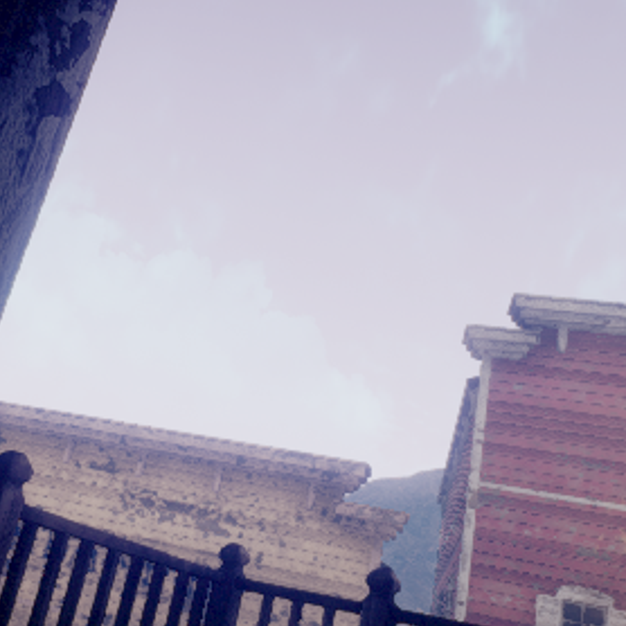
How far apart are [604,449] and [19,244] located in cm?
1401

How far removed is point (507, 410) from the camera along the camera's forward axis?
47.7 ft

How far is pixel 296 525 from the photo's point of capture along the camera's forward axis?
13.8 metres

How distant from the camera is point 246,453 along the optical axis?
1419 cm

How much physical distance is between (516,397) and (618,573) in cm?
351

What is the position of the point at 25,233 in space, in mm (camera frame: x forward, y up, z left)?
(1759, 203, 730)

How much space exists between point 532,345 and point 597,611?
4921mm

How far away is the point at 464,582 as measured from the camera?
13.2 meters

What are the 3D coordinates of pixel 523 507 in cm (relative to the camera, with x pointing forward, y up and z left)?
(1372, -361, -379)

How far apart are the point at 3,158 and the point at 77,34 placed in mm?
474

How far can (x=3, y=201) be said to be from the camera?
5.58 feet

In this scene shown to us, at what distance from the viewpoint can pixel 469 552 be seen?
1341cm

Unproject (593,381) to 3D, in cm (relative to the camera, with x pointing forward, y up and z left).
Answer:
(1466, -136, -528)

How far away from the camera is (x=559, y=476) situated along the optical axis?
548 inches

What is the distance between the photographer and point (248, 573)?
1347 centimetres

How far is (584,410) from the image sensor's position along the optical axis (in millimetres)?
14423

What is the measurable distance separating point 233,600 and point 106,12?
343 cm
